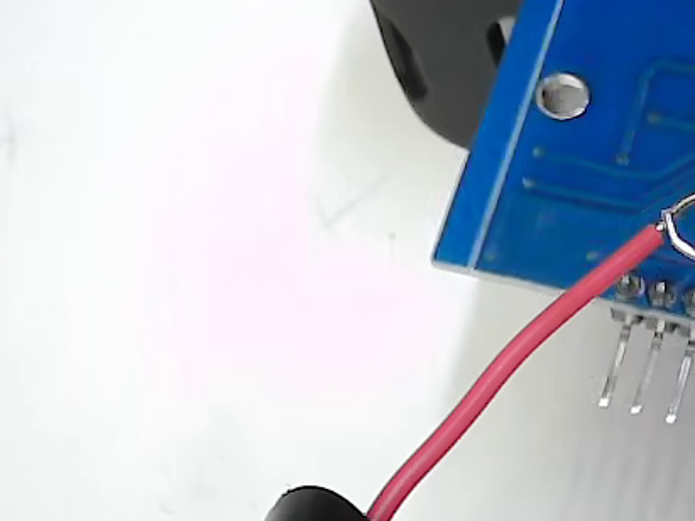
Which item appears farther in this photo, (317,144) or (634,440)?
(317,144)

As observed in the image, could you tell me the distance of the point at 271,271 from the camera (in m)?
0.27

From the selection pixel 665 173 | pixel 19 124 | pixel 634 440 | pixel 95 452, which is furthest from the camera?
pixel 19 124

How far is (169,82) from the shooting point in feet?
0.98

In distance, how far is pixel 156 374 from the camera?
265mm

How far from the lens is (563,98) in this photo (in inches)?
6.89

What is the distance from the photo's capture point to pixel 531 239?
0.17 metres

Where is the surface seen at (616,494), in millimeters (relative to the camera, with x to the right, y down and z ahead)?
(53, 47, 224)

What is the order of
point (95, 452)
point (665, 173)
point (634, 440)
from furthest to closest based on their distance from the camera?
point (95, 452), point (634, 440), point (665, 173)

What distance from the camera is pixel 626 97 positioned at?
17.2cm

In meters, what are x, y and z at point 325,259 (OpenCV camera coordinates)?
(-0.005, 0.000, 0.263)

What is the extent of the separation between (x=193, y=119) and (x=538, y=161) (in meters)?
0.14

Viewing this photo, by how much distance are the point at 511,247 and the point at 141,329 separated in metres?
0.13

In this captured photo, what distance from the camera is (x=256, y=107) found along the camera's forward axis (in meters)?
0.28

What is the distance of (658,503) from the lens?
22.0 cm

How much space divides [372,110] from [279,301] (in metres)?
0.05

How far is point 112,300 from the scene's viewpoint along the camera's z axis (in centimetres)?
27.7

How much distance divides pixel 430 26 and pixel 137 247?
102 mm

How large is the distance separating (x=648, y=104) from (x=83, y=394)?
0.16m

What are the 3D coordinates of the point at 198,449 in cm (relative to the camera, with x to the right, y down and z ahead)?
(-3.4, 4.2, 25.5)

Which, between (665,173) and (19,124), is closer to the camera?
(665,173)

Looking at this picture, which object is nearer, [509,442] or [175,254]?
[509,442]
